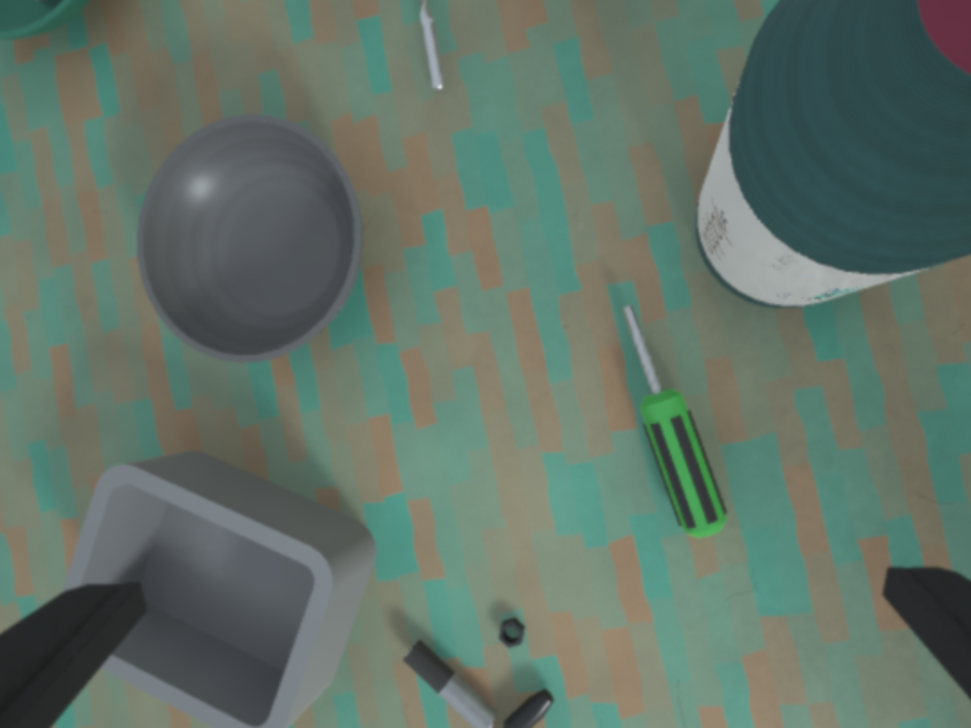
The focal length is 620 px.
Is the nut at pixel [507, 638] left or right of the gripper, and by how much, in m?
About 0.005 meters to the left, I think.

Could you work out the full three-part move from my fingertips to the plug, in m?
The plug is 0.001 meters to the right, 0.160 meters down and 0.125 meters forward.

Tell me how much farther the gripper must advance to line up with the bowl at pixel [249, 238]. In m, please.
Around 0.214 meters forward.

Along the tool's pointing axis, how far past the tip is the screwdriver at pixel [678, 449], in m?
Estimated 0.139 meters.

